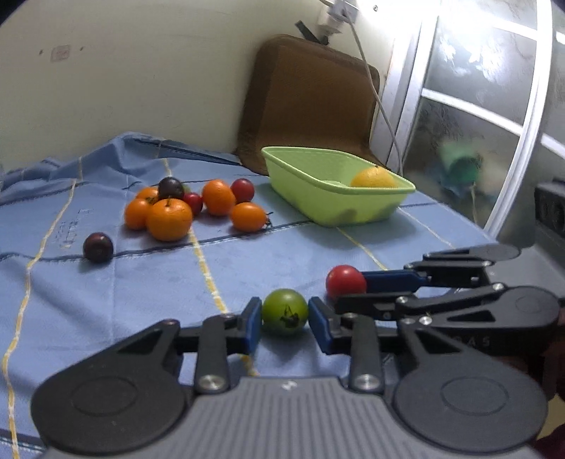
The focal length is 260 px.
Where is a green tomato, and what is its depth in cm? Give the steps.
Pixel: (284, 311)
Edges: (284, 288), (284, 336)
Size in the image = 336 - 288 = 48 px
True size: about 2.8 cm
Distance = focal length * true size / size in the image = 260 * 2.8 / 48 = 15.2 cm
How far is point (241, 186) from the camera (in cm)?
29.3
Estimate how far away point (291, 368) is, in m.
0.138
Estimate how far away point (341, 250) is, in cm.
25.3
